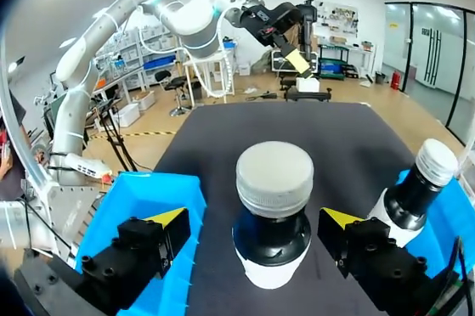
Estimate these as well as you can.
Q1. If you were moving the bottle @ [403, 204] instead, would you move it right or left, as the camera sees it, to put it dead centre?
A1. Left.

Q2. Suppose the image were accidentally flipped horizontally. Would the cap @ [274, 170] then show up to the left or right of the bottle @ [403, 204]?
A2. Right.

